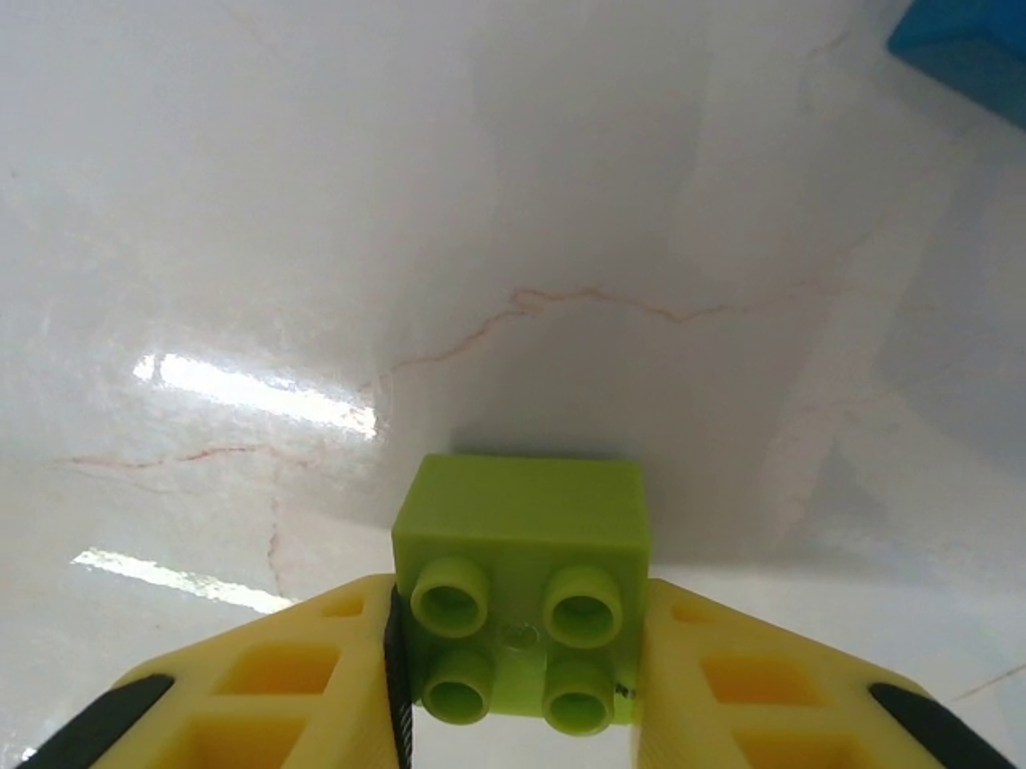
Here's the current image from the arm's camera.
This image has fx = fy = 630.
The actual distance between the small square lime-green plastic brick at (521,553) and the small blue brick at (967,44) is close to 7 centimetres.
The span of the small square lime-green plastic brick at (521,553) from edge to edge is 3 centimetres.
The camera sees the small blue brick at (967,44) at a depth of 6 centimetres.
